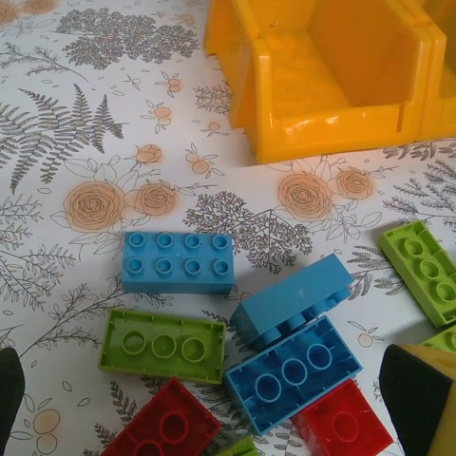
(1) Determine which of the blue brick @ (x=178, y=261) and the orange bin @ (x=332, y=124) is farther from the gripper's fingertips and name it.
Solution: The orange bin
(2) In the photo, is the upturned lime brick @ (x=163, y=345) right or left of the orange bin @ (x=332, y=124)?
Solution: Left
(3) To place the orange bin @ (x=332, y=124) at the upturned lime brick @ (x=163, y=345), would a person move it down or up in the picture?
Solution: Down
